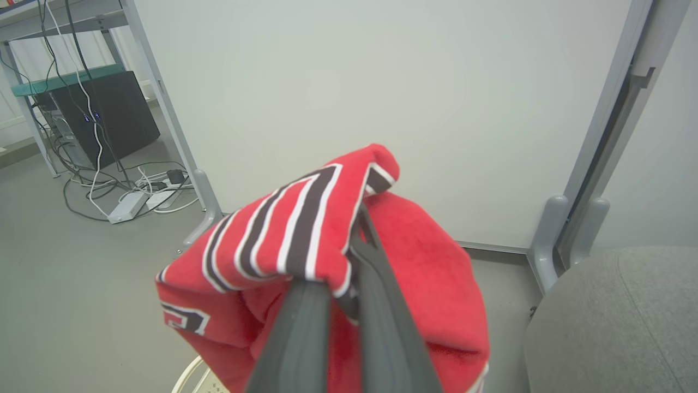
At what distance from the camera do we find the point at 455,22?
44.7 centimetres

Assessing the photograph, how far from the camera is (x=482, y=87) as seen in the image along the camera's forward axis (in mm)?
490

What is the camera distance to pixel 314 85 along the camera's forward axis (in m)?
0.576

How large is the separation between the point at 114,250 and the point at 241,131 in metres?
0.675

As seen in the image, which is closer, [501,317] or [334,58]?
[334,58]

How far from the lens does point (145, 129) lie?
1742 mm

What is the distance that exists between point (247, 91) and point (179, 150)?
0.339 meters

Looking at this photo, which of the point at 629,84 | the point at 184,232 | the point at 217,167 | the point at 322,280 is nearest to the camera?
the point at 322,280

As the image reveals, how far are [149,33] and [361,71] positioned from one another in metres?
0.522

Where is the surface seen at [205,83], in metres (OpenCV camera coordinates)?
(-0.346, -0.272, 0.644)

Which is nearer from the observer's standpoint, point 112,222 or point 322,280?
point 322,280

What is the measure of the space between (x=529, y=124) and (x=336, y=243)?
1.899 feet

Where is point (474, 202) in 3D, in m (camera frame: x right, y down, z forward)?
(0.302, 0.020, 0.627)

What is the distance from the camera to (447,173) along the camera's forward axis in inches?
23.77

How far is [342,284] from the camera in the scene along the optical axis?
2.61 inches

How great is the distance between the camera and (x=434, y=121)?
21.59 inches

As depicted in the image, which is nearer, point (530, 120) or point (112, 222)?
point (530, 120)

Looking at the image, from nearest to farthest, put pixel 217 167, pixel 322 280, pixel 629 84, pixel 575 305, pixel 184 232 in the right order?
pixel 322 280 → pixel 575 305 → pixel 629 84 → pixel 217 167 → pixel 184 232

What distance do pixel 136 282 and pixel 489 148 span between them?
101.1cm

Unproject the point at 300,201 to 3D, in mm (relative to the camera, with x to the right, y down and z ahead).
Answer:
(-13, 2, 76)

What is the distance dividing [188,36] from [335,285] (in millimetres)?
739

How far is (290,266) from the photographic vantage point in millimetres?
63

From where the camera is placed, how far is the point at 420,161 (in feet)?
1.983
